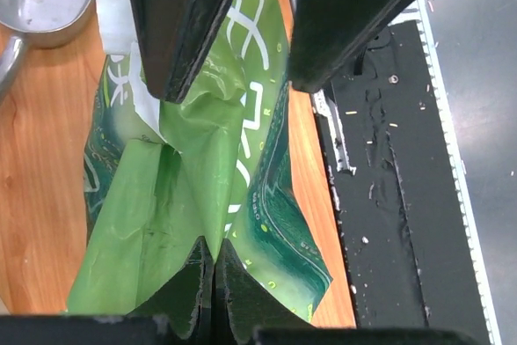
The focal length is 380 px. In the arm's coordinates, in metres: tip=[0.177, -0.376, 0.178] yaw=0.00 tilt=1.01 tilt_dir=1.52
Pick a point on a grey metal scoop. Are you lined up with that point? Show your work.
Grey metal scoop: at (6, 61)
Going straight down, the gripper lands at: (197, 246)
Offset right in the picture: about -0.143 m
Offset up in the picture: about 0.131 m
Picture right, in the arm's axes = (cos(yaw), sin(yaw)) = (cos(0.00), sin(0.00)) = (1.000, 0.000)
Picture up, in the arm's axes = (-sin(yaw), cos(yaw)) = (0.000, 1.000)
Move = offset right * picture right + offset up * picture up = -0.143 * (1.000, 0.000) + 0.131 * (0.000, 1.000) = (-0.143, 0.131) m
New position = tip + move = (0.177, -0.376) + (-0.143, 0.131) = (0.034, -0.245) m
Length of the move = sqrt((-0.143)^2 + 0.131^2) = 0.194 m
Lined up (within 0.02 m)? 0.194 >= 0.02, so no
